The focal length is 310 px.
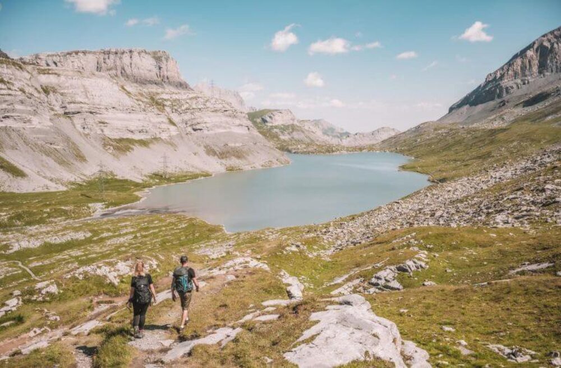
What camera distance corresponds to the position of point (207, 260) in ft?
162

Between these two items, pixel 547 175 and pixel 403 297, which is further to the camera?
pixel 547 175

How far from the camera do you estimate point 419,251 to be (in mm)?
37281

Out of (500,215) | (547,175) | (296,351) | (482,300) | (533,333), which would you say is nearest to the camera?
(296,351)

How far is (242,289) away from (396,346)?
14425mm

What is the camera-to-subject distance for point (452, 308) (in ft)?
69.6

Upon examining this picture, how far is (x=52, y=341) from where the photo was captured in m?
18.2

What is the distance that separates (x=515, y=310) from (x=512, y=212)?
1567 inches

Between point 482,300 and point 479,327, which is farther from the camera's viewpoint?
point 482,300

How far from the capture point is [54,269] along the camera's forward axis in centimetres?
6744

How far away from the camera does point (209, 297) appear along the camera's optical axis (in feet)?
77.5

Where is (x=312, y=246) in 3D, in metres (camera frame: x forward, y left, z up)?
(56.09, -5.75, -11.36)

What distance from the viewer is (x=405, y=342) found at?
15625mm

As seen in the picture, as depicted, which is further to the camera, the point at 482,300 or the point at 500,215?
the point at 500,215

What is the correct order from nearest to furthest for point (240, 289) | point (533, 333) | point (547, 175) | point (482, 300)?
point (533, 333) → point (482, 300) → point (240, 289) → point (547, 175)

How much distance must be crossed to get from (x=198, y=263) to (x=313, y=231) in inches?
1434

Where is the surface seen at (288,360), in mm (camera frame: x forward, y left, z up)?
(12938, -341, -7412)

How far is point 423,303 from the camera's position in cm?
2278

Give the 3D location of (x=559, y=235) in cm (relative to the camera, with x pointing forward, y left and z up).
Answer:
(3422, -3091, -575)

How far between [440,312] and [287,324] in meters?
11.2

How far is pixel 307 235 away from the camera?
70875 millimetres

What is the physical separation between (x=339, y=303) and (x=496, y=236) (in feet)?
108

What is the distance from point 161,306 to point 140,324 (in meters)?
5.11
